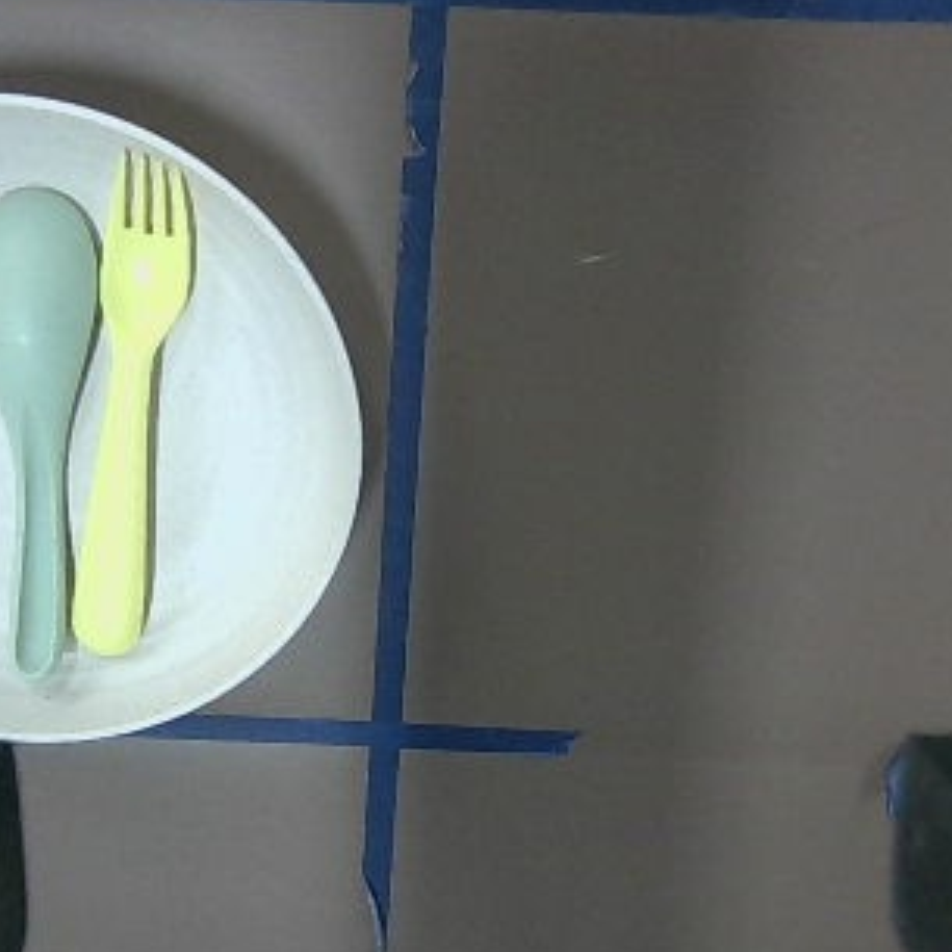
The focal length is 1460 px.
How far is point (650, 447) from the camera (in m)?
0.44
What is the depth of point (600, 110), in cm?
40.4
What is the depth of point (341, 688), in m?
0.48
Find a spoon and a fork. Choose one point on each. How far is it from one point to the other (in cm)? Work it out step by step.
Spoon: at (35, 241), depth ≈ 41.2 cm
Fork: at (148, 235), depth ≈ 41.1 cm
Gap across the image ≈ 3.2 cm
Depth gap = 41.2 - 41.1 = 0.1 cm
Straight-line distance = sqrt(gap across the image^2 + depth gap^2) = sqrt(3.2^2 + 0.1^2) = 3.2 cm
